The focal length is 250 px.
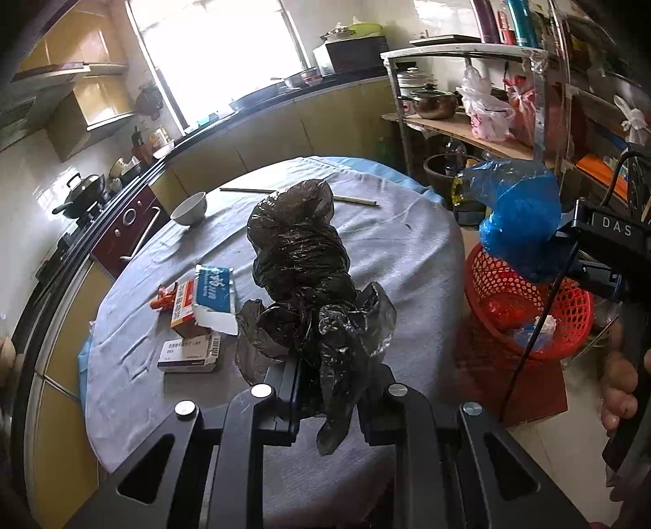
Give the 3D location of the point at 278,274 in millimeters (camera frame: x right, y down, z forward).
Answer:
(-21, -2, 110)

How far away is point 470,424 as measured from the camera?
0.055 m

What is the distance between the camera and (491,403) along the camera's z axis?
29.7 centimetres

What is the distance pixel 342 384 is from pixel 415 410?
0.088 ft

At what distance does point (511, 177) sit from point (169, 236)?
76.6 centimetres

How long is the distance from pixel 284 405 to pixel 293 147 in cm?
154.9

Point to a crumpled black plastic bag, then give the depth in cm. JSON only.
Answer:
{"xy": [301, 261], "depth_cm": 11.0}

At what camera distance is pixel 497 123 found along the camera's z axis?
0.442 m

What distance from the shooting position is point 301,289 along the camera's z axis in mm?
107

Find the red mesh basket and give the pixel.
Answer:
[501,293]

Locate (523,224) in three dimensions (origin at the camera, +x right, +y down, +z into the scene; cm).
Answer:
(11.5, -3.2, 10.9)

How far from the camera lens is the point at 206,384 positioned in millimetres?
268

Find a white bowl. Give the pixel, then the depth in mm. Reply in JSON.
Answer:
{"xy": [190, 208], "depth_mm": 543}

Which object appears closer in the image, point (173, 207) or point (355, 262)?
point (355, 262)

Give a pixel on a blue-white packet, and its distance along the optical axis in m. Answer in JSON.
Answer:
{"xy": [214, 291], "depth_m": 0.292}

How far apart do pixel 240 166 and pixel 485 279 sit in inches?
56.43

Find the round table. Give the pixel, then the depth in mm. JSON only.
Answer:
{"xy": [407, 252], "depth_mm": 312}

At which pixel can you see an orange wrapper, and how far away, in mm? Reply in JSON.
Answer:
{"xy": [163, 301], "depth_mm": 377}

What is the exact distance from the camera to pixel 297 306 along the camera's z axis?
10.4 centimetres

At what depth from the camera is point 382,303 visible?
0.329 ft

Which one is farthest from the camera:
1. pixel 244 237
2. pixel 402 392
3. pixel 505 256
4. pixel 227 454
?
pixel 244 237

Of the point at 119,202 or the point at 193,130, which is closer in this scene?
the point at 119,202

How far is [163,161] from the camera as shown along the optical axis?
113.6 centimetres
